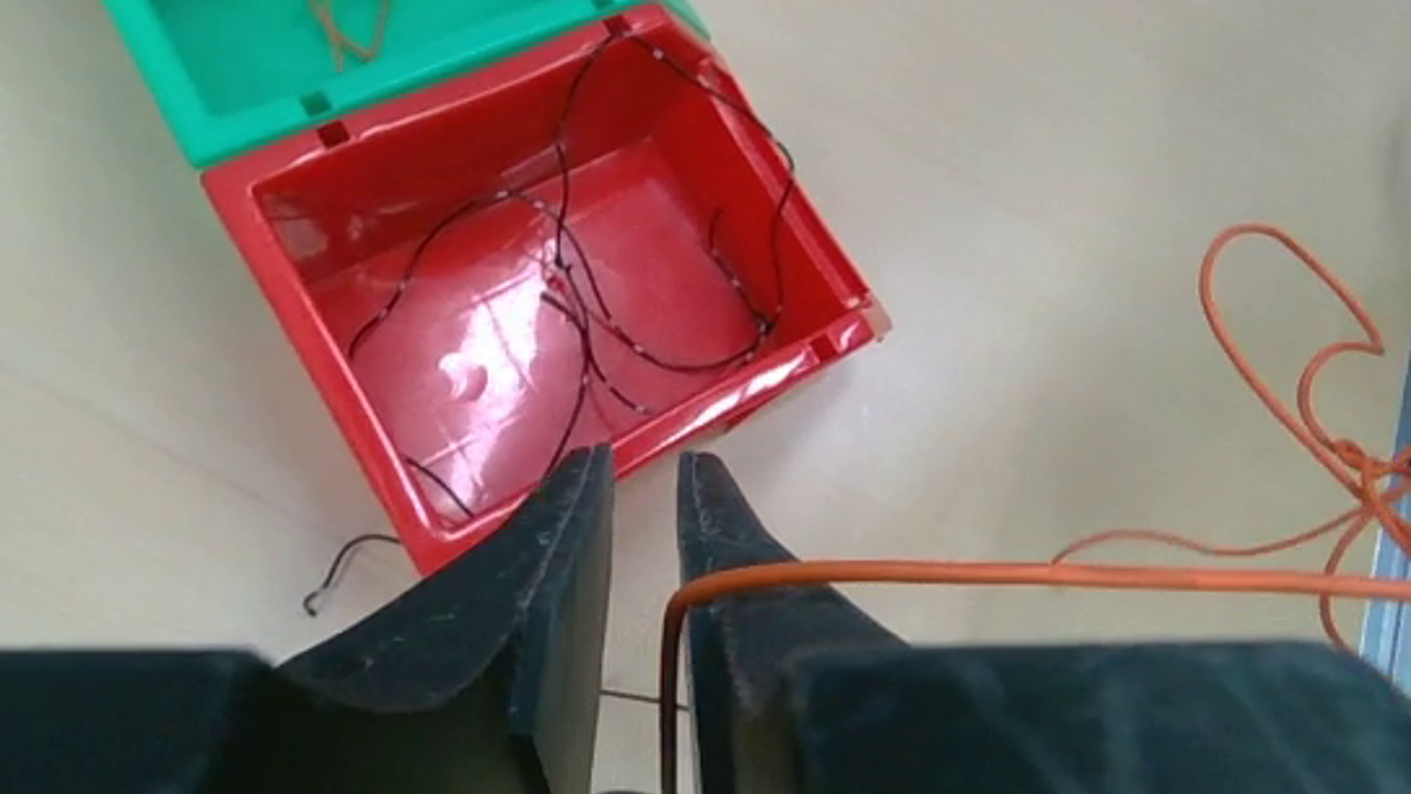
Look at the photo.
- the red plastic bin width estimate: 0.118 m.
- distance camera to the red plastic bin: 0.330 m.
